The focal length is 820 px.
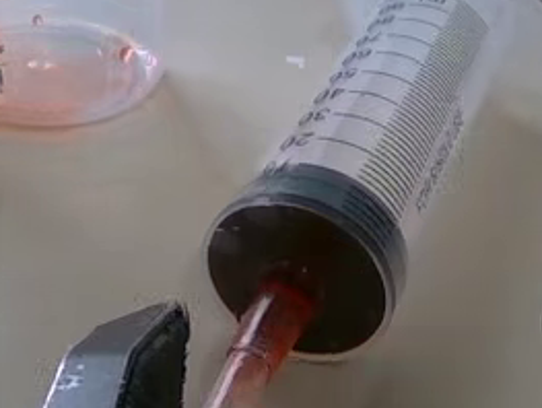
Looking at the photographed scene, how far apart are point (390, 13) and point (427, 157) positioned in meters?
0.061

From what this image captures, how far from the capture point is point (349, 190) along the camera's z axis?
0.487 feet

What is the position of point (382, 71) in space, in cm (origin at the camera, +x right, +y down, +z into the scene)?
(2.5, -2.9, 18.8)

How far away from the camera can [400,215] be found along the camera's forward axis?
6.10 inches

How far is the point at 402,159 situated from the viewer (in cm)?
16.3

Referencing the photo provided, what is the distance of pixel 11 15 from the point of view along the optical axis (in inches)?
7.39

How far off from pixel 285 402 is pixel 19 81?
0.104 meters

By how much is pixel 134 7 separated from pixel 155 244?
66mm

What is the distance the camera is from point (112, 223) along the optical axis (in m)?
0.174

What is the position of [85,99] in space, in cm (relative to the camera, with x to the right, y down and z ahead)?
(-4.5, -2.5, 20.2)

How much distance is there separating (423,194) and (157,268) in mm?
56

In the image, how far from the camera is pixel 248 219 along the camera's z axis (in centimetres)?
14.7

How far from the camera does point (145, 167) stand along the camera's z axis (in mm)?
193

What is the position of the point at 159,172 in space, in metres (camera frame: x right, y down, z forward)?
(-0.026, -0.007, 0.192)

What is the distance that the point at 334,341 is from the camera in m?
0.150

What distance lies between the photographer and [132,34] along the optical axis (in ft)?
0.680
